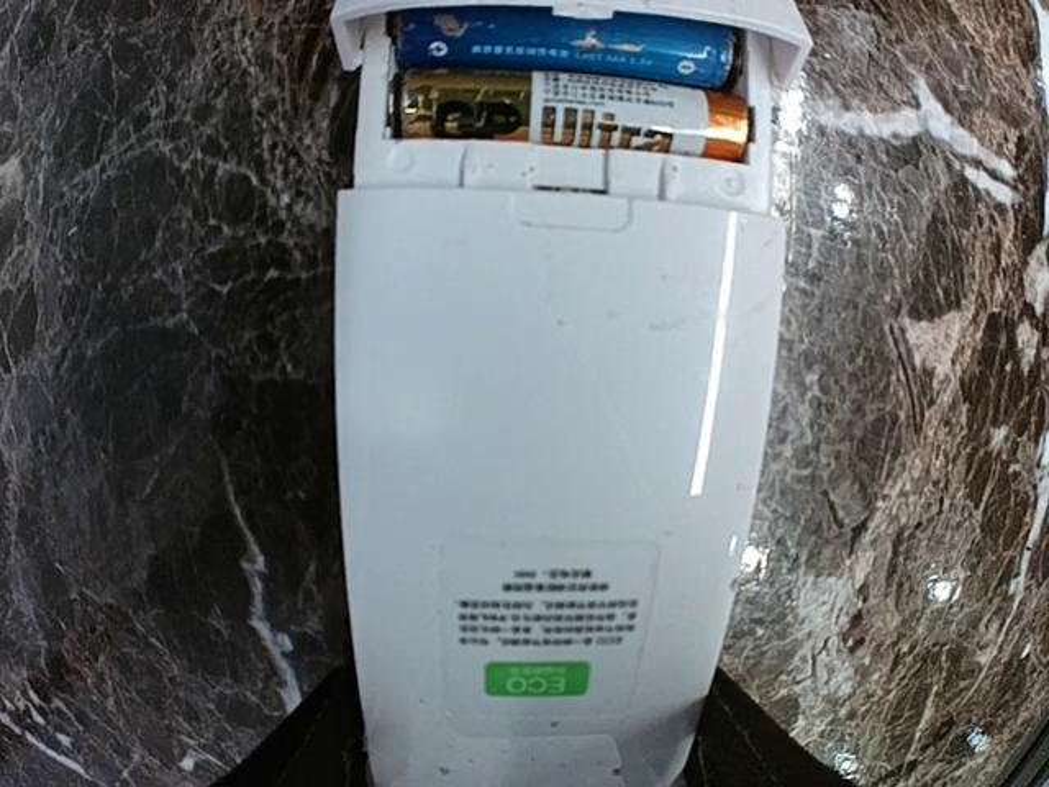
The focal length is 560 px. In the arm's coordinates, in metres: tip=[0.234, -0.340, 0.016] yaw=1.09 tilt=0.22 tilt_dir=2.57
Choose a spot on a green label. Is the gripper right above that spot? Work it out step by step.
Green label: at (526, 679)
Spot straight below the gripper: (523, 693)
Error right in the picture ≈ 0.000 m
Error up in the picture ≈ 0.017 m
Picture right, in the arm's axes = (cos(yaw), sin(yaw)) = (cos(1.09), sin(1.09)) = (0.462, 0.887)
Picture up, in the arm's axes = (-sin(yaw), cos(yaw)) = (-0.887, 0.462)
Move = error right × picture right + error up × picture up = 0.000 × (0.462, 0.887) + 0.017 × (-0.887, 0.462) = (-0.015, 0.008) m
Target = tip + move = (0.234, -0.340) + (-0.015, 0.008) = (0.219, -0.332) m
Distance to move = √((-0.015)² + 0.008²) = 0.017 m
Lined up (within 0.02 m)? 0.017 < 0.02, so yes
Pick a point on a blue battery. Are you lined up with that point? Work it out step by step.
Blue battery: at (690, 53)
Spot straight below the gripper: (523, 693)
Error right in the picture ≈ 0.021 m
Error up in the picture ≈ 0.099 m
Picture right, in the arm's axes = (cos(yaw), sin(yaw)) = (cos(1.09), sin(1.09)) = (0.462, 0.887)
Picture up, in the arm's axes = (-sin(yaw), cos(yaw)) = (-0.887, 0.462)
Move = error right × picture right + error up × picture up = 0.021 × (0.462, 0.887) + 0.099 × (-0.887, 0.462) = (-0.078, 0.064) m
Target = tip + move = (0.234, -0.340) + (-0.078, 0.064) = (0.156, -0.276) m
Distance to move = √((-0.078)² + 0.064²) = 0.101 m
Lined up (within 0.02 m)? 0.101 ≥ 0.02, so no
